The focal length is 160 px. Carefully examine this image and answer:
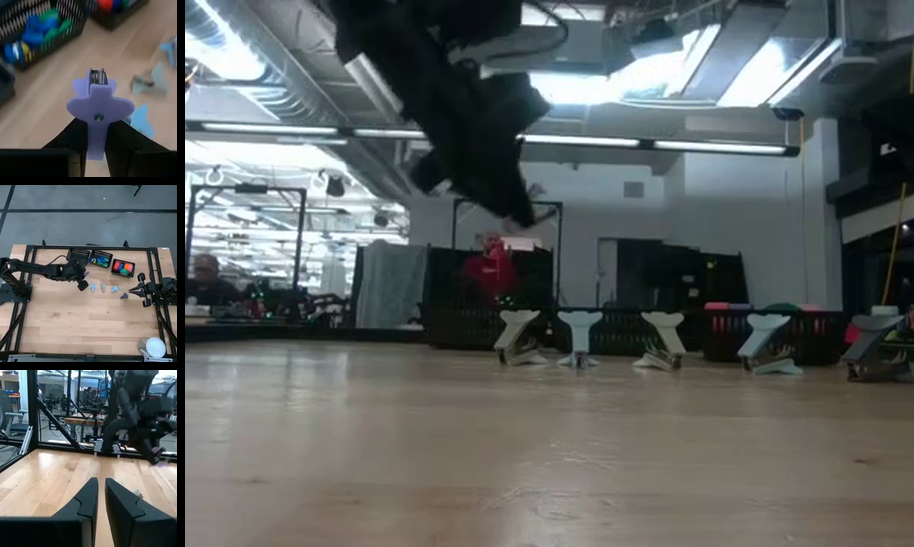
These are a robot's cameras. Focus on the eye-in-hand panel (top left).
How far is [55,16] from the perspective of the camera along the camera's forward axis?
0.288 meters

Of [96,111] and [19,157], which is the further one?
[96,111]

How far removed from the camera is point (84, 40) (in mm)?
293

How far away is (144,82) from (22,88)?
19.3 centimetres

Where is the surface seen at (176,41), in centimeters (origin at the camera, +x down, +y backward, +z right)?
(-7.2, -25.2, 13.4)

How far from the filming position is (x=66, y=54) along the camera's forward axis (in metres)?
0.279

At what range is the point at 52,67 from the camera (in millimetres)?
266

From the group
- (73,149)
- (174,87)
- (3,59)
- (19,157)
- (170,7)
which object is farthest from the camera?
(170,7)

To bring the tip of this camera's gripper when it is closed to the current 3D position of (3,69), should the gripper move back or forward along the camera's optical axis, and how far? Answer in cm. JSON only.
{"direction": "forward", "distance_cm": 9.3}

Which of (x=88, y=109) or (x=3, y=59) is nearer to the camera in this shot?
(x=88, y=109)

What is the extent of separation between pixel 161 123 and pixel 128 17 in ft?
0.679

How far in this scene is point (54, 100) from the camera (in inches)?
9.55

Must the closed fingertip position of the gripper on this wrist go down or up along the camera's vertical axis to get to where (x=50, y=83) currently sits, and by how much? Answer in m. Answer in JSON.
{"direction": "up", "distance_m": 0.028}

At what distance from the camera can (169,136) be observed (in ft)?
0.759

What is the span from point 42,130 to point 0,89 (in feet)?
0.312

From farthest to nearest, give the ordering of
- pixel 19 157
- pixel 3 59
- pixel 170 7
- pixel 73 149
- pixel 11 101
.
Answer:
pixel 170 7
pixel 11 101
pixel 3 59
pixel 73 149
pixel 19 157

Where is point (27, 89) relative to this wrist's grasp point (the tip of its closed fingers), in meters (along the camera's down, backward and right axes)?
(-0.018, -0.137, -0.100)

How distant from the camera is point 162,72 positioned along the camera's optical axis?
274mm

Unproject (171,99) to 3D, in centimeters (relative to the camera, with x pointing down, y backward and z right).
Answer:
(1.8, -25.4, 12.9)

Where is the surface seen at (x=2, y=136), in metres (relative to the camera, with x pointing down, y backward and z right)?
(0.068, -0.216, -0.121)

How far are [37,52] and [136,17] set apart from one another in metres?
0.208

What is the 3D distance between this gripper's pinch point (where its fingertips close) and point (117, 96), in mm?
148

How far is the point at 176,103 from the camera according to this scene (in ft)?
0.827

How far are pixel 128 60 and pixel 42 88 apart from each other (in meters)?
0.153

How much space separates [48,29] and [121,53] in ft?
0.442

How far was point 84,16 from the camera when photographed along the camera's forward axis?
26.0 centimetres

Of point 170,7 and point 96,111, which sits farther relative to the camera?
point 170,7
